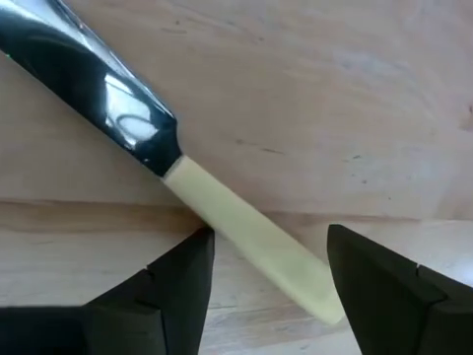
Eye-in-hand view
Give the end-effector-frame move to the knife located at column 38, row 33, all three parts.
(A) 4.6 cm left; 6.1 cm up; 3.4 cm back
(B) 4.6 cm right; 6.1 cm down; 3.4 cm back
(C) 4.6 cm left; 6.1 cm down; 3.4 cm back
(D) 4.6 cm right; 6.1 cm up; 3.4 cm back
(A)
